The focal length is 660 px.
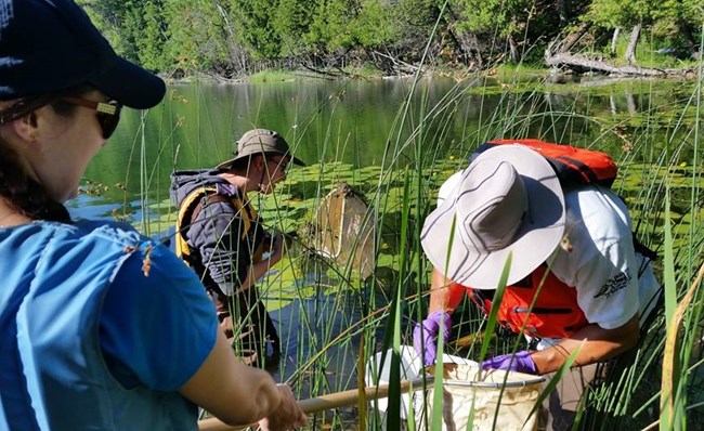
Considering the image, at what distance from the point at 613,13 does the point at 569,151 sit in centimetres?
1655

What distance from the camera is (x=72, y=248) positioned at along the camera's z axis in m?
0.76

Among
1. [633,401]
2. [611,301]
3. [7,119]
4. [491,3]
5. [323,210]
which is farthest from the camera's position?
[491,3]

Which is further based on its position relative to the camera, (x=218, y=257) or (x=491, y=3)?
(x=491, y=3)

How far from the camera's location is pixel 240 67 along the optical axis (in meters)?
2.96

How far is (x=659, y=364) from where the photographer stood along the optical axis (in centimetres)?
254

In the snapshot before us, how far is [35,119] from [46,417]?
1.18ft

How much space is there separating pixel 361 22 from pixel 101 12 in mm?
7339

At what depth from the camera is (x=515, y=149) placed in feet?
6.16

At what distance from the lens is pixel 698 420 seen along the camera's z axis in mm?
2639

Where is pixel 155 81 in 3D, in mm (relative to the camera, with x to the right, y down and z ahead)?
(-309, -210, 1032)

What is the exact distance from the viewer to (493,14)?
20484 mm

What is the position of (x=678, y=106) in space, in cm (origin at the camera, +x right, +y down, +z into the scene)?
(136, -45, 274)

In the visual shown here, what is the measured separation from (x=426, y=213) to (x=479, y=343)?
4.98 feet

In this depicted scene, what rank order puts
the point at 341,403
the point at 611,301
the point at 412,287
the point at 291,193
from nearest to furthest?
the point at 341,403, the point at 611,301, the point at 412,287, the point at 291,193

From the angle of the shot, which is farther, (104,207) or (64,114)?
(104,207)

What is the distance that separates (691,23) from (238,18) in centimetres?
1326

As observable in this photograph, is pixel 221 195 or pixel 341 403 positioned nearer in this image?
pixel 341 403

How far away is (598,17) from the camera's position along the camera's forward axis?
17.0 meters

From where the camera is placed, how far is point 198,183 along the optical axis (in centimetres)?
302

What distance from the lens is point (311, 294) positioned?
444 centimetres

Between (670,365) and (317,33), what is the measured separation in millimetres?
21508

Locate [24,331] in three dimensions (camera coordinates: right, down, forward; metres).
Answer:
(-0.37, 0.13, 0.74)
